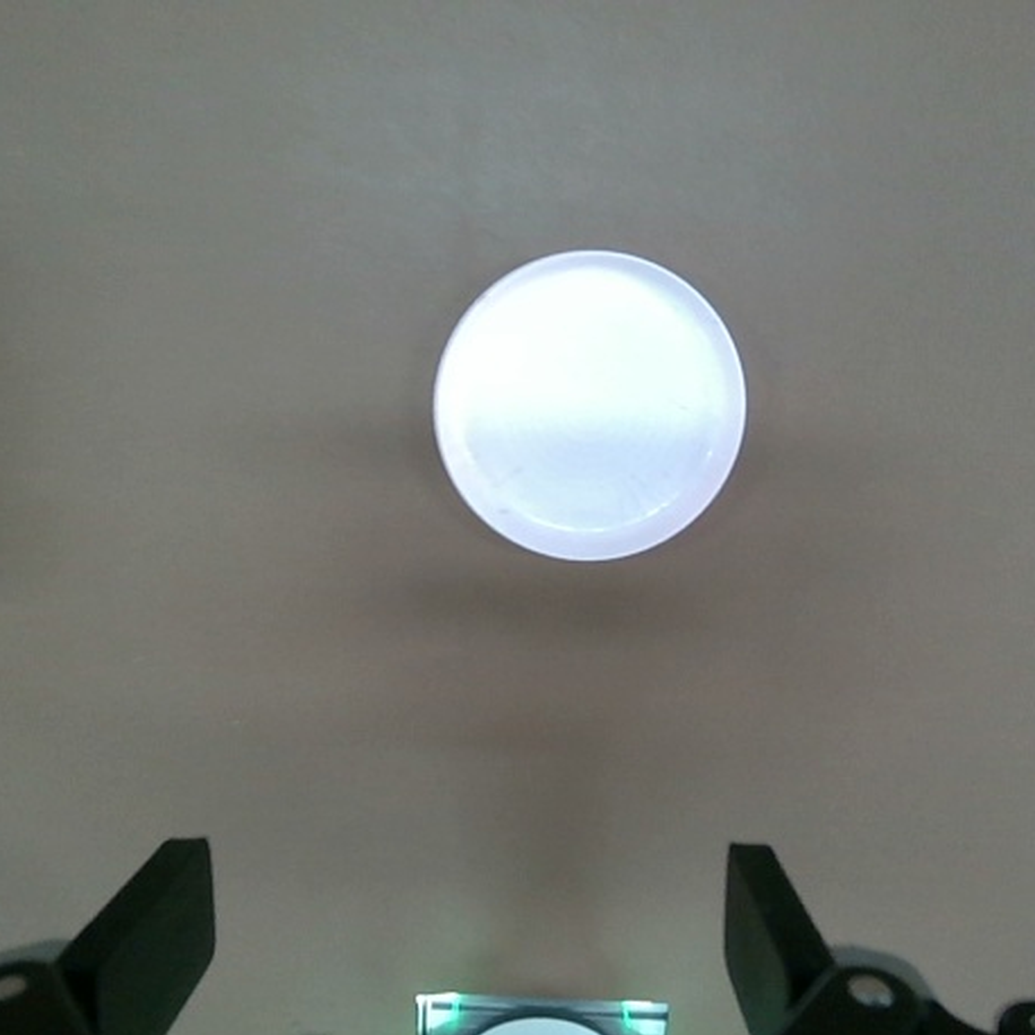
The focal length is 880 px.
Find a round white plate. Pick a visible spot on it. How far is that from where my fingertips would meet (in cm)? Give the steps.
Where the fingertips would meet: at (479, 864), depth ≈ 16.4 cm
Round white plate: at (588, 383), depth ≈ 52.2 cm
Ahead = object depth - fingertip depth = 52.2 - 16.4 = 35.8 cm
Right of the fingertips ≈ 4.2 cm
Down from the fingertips ≈ -15.7 cm
Distance = √(ahead² + right² + down²) = √(35.8² + 4.2² + (-15.7)²) = 39.3 cm
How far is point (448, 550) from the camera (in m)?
0.56
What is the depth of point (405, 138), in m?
0.49
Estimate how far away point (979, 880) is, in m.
0.63
